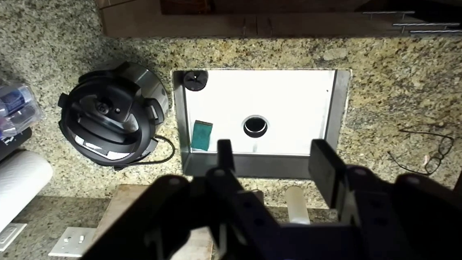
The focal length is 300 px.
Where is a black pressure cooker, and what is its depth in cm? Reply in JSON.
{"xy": [114, 106], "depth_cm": 67.8}
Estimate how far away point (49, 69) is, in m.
0.899
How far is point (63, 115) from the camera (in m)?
0.692
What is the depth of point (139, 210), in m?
0.100
